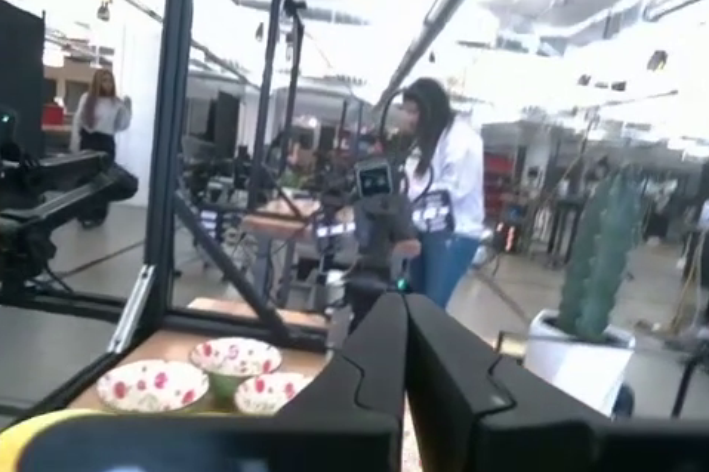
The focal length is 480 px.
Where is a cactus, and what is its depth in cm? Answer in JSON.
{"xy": [603, 241], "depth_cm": 59.1}
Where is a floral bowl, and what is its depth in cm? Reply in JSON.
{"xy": [234, 358], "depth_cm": 65.0}
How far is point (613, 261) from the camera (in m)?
0.594
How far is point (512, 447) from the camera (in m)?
0.050
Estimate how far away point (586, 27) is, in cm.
383.2
